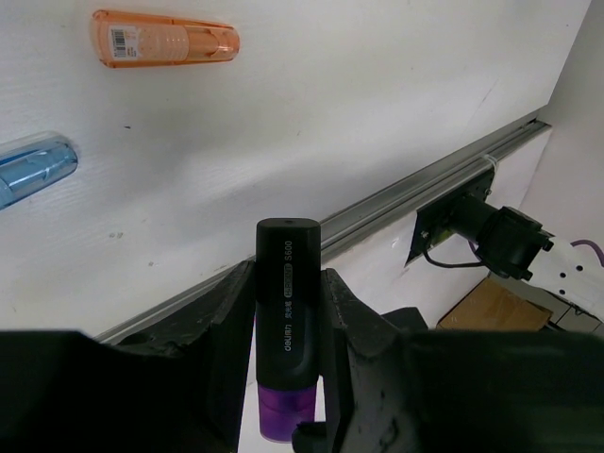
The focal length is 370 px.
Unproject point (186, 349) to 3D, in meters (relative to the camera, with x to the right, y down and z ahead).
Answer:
(-0.020, 0.020, 0.062)

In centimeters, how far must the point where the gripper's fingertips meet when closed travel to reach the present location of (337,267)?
32.0

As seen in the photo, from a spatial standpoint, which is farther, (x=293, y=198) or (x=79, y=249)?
(x=293, y=198)

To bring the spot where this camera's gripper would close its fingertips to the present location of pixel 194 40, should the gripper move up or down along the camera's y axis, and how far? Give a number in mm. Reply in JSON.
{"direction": "up", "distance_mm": 128}

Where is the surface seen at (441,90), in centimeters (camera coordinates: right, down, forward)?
(15.8, -15.8, 41.7)

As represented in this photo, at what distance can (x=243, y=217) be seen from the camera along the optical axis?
1.081 ft

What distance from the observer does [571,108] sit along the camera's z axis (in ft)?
2.158

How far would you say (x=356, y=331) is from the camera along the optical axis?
79mm

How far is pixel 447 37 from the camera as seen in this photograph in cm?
37.7

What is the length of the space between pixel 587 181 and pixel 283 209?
0.647 meters

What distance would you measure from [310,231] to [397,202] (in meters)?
0.378

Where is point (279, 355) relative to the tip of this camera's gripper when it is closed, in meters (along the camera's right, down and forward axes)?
(-0.003, 0.034, 0.001)

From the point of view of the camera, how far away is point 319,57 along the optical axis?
0.291 m

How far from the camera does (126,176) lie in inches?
9.61

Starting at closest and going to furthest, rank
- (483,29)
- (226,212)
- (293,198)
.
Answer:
(226,212) → (293,198) → (483,29)

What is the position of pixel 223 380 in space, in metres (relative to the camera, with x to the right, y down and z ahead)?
(-0.018, 0.034, 0.084)

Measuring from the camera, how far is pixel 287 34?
0.264 m

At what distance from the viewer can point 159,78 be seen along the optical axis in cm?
22.5

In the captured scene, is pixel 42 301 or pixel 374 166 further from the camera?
pixel 374 166

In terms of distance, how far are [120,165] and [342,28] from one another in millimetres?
197

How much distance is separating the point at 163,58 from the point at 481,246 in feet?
1.591

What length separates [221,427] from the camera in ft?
0.272

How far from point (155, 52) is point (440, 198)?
447 mm

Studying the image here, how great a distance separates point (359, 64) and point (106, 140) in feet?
0.702

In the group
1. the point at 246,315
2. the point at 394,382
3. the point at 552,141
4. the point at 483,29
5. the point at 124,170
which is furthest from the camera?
the point at 552,141

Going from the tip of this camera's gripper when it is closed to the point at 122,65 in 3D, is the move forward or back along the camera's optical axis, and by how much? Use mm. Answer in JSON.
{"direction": "forward", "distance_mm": 50}
